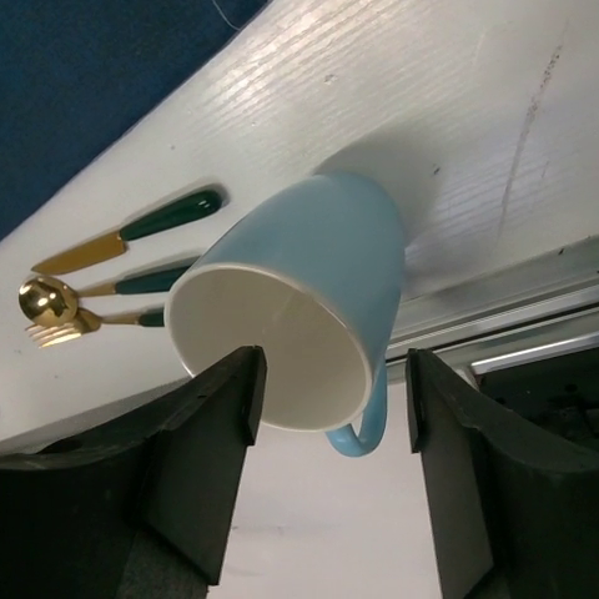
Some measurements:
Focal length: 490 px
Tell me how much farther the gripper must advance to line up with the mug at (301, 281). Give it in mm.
Around 21 mm forward.
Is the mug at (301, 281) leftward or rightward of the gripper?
Should be left.
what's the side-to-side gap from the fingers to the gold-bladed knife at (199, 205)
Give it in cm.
It's 8.0 cm to the left.
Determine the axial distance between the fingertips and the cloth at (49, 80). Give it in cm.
16.6 cm or so.
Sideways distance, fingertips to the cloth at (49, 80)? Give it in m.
Estimate: 0.154 m to the left.
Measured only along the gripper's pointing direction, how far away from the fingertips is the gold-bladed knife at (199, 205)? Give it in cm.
12.9 cm along the approach axis.
